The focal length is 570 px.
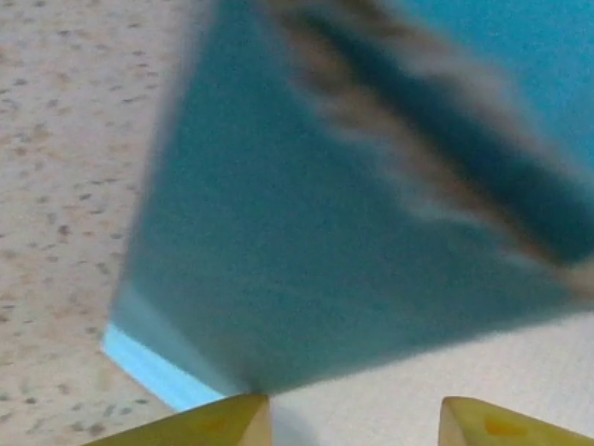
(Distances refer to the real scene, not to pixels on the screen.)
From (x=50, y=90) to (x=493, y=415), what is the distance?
0.145 meters

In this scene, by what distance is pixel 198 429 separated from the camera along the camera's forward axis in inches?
3.10

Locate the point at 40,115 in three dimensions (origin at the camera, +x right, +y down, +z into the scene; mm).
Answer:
(-70, -30, 162)

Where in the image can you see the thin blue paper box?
(434, 87)

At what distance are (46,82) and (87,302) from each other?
65mm

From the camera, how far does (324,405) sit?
155 millimetres

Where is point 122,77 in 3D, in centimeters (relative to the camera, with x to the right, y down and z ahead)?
(-5.2, -4.4, 17.5)

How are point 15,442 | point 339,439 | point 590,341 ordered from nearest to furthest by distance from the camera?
point 15,442, point 339,439, point 590,341

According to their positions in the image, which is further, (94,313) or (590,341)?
(590,341)

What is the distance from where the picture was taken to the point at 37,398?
135 millimetres

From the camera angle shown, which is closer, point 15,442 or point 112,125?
point 15,442

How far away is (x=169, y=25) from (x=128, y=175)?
0.056 metres

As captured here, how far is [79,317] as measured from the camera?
0.145 meters

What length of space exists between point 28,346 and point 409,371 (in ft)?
0.331

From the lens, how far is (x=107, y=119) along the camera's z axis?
16.8 cm

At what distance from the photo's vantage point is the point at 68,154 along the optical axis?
6.31 inches

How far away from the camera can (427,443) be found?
160 millimetres

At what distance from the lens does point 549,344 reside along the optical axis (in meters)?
0.186
